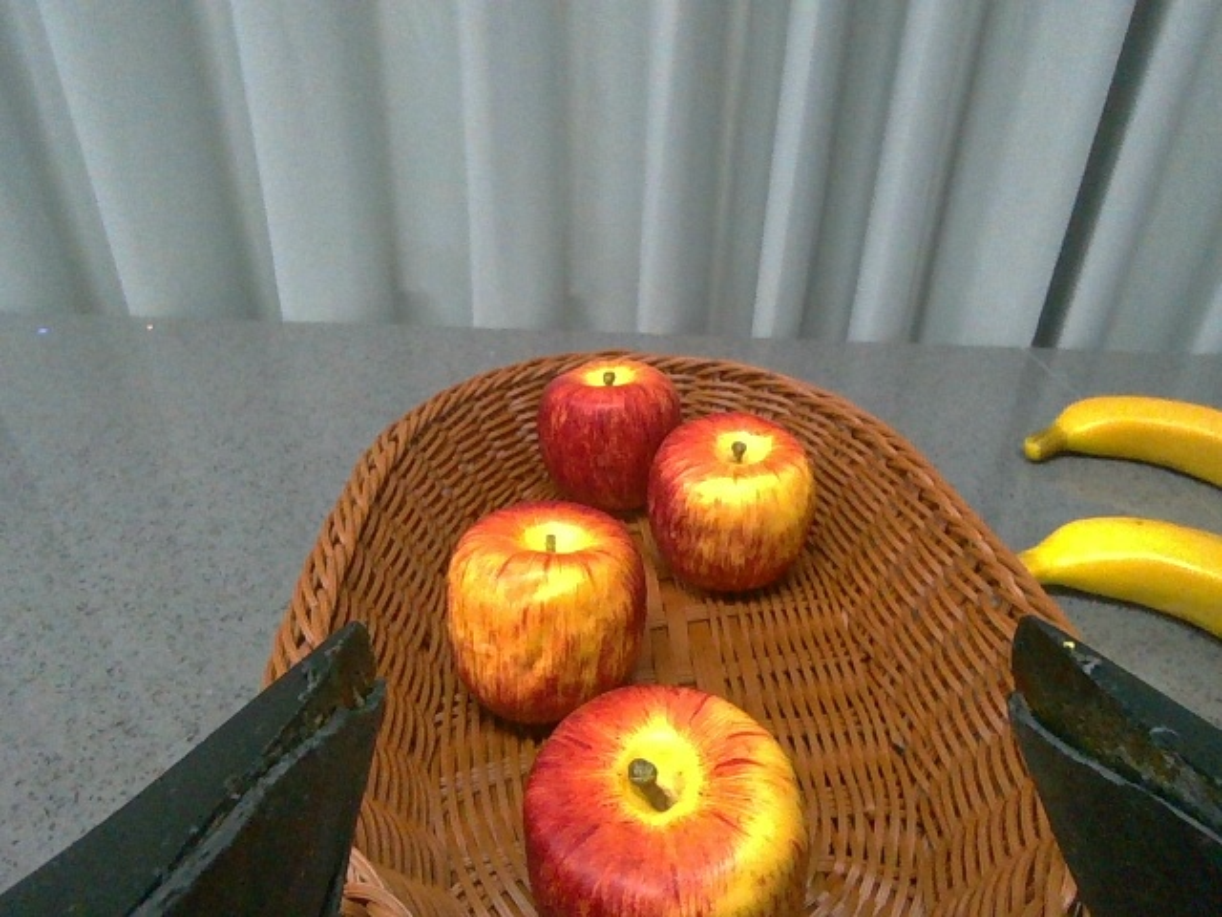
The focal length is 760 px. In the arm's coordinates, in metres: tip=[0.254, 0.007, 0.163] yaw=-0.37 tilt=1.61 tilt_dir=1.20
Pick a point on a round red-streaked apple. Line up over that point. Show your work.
Round red-streaked apple: at (663, 801)
Spot straight below the gripper: below the image
Error right in the image ≈ 0.005 m
Error up in the image ≈ 0.036 m
Image right, in the arm's axes = (cos(yaw), sin(yaw)) = (cos(-0.37), sin(-0.37)) = (0.932, -0.362)
Image up, in the arm's axes = (-sin(yaw), cos(yaw)) = (0.362, 0.932)
Move = error right * image right + error up * image up = 0.005 * (0.932, -0.362) + 0.036 * (0.362, 0.932) = (0.018, 0.032) m
Goal = tip + move = (0.254, 0.007) + (0.018, 0.032) = (0.272, 0.039) m
Distance to move = sqrt(0.018^2 + 0.032^2) = 0.037 m
Lined up to begin with (within 0.02 m)? 0.037 >= 0.02, so no
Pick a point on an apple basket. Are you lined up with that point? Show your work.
Apple basket: at (871, 660)
Spot straight below the gripper: below the image
Error right in the image ≈ 0.096 m
Error up in the image ≈ 0.147 m
Image right, in the arm's axes = (cos(yaw), sin(yaw)) = (cos(-0.37), sin(-0.37)) = (0.932, -0.362)
Image up, in the arm's axes = (-sin(yaw), cos(yaw)) = (0.362, 0.932)
Move = error right * image right + error up * image up = 0.096 * (0.932, -0.362) + 0.147 * (0.362, 0.932) = (0.143, 0.102) m
Goal = tip + move = (0.254, 0.007) + (0.143, 0.102) = (0.397, 0.109) m
Distance to move = sqrt(0.143^2 + 0.102^2) = 0.176 m
Lined up (within 0.02 m)? 0.176 >= 0.02, so no
